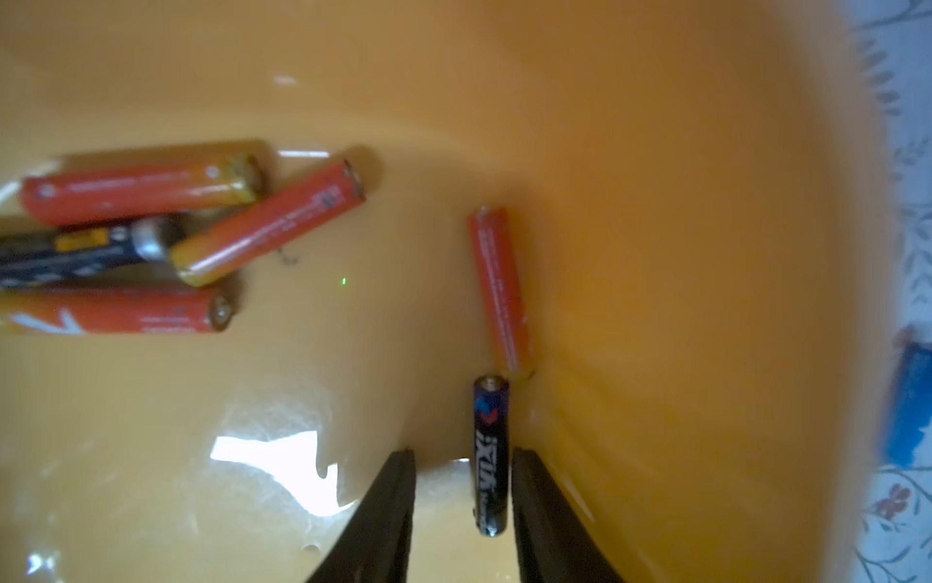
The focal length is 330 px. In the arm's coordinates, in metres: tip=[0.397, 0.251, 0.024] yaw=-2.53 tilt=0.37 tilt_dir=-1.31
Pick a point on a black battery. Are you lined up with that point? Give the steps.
Black battery: pixel (491, 455)
Where the gripper would land: (461, 459)
Error right in the image ≈ 0.007 m
Error up in the image ≈ 0.008 m
Image right, in the arm's axes = (cos(yaw), sin(yaw)) = (cos(-2.53), sin(-2.53)) = (-0.819, -0.574)
Image up, in the arm's axes = (-sin(yaw), cos(yaw)) = (0.574, -0.819)
Move = error right * image right + error up * image up = 0.007 * (-0.819, -0.574) + 0.008 * (0.574, -0.819) = (-0.001, -0.011) m
New position = tip + move = (0.397, 0.251) + (-0.001, -0.011) = (0.396, 0.240) m
Distance to move = sqrt((-0.001)^2 + (-0.011)^2) = 0.011 m
Lined up (within 0.02 m)? 0.011 < 0.02, so yes
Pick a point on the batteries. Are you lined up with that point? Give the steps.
Batteries: pixel (268, 224)
Where the gripper would land: (461, 459)
Error right in the image ≈ -0.047 m
Error up in the image ≈ 0.065 m
Image right, in the arm's axes = (cos(yaw), sin(yaw)) = (cos(-2.53), sin(-2.53)) = (-0.819, -0.574)
Image up, in the arm's axes = (-sin(yaw), cos(yaw)) = (0.574, -0.819)
Move = error right * image right + error up * image up = -0.047 * (-0.819, -0.574) + 0.065 * (0.574, -0.819) = (0.076, -0.026) m
New position = tip + move = (0.397, 0.251) + (0.076, -0.026) = (0.473, 0.225) m
Distance to move = sqrt(0.076^2 + (-0.026)^2) = 0.080 m
Lined up (within 0.02 m)? 0.080 >= 0.02, so no
